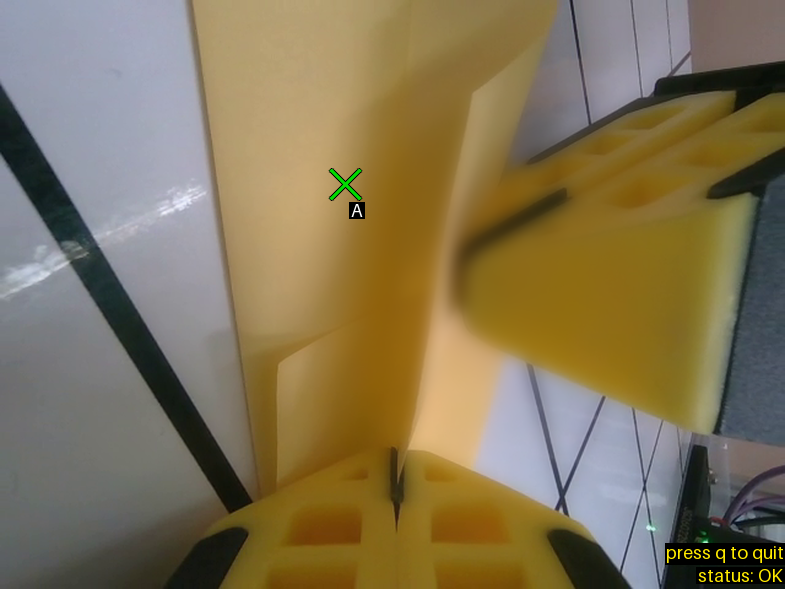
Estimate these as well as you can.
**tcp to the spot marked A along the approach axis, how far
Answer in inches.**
0.9 inches.

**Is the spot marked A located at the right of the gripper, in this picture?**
nope

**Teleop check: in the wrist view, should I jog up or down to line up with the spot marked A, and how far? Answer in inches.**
The spot marked A is 2.0 inches up.

